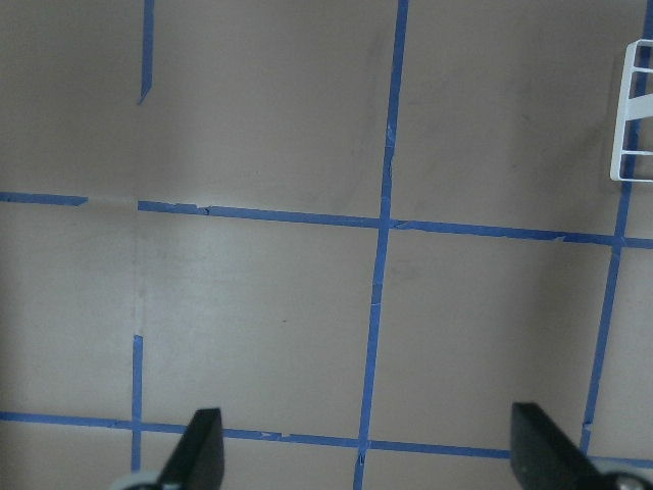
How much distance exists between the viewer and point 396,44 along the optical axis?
0.456 meters

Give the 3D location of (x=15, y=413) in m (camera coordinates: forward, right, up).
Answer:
(0.513, -0.341, -0.184)

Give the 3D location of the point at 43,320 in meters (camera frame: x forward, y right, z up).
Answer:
(0.499, -0.301, -0.079)

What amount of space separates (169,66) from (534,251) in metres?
0.405

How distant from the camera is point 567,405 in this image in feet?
1.636

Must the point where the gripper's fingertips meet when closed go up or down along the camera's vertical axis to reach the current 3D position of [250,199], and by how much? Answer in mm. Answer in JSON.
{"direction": "up", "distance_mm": 104}

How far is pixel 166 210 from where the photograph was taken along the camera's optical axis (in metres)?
0.482

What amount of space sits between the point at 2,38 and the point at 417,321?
0.502 metres

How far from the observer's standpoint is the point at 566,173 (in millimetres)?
468

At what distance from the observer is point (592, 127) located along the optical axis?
1.515 feet

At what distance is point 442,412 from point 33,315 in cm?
44.4

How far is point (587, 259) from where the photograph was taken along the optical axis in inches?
18.85

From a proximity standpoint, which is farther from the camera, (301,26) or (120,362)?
(120,362)

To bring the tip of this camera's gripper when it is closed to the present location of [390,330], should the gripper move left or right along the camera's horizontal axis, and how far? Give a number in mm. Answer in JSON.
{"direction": "right", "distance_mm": 52}

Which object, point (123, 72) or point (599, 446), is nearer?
point (123, 72)

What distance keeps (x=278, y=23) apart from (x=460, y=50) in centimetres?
17.7

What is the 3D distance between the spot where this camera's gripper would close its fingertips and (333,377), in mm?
350

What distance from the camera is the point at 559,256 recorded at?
0.479 metres

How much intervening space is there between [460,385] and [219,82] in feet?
1.293

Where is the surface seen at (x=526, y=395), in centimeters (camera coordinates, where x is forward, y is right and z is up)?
(49.8, 20.8, -15.8)

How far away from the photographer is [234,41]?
45.9 centimetres

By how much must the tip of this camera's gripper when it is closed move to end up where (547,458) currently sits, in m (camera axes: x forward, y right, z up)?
(-0.040, 0.044, 0.003)

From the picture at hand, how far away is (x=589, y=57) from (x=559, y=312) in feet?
0.827

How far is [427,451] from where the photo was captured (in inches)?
20.04

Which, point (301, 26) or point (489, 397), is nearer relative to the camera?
point (301, 26)
